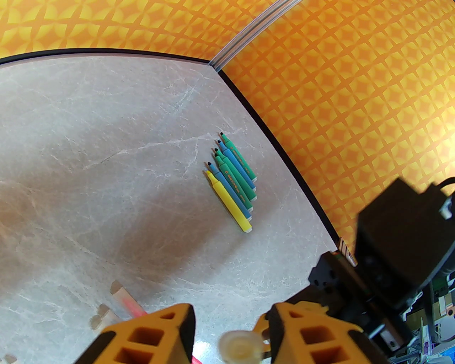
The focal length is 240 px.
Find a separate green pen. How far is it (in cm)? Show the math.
Pixel: (250, 193)
Endpoints: (216, 148), (255, 200)
Span in pixels = sqrt((255 - 216)^2 + (200 - 148)^2) = 65 px
True span: about 12.1 cm
Depth = focal length * true span / span in pixels = 240 * 12.1 / 65 = 44.7 cm
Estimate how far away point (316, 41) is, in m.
0.566
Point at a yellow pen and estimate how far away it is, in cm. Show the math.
Pixel: (244, 224)
Endpoints: (206, 170), (249, 232)
Span in pixels = sqrt((249 - 206)^2 + (232 - 170)^2) = 75 px
True span: about 12.5 cm
Depth = focal length * true span / span in pixels = 240 * 12.5 / 75 = 40.0 cm
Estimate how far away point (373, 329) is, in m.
0.108
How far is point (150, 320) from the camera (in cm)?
6.9
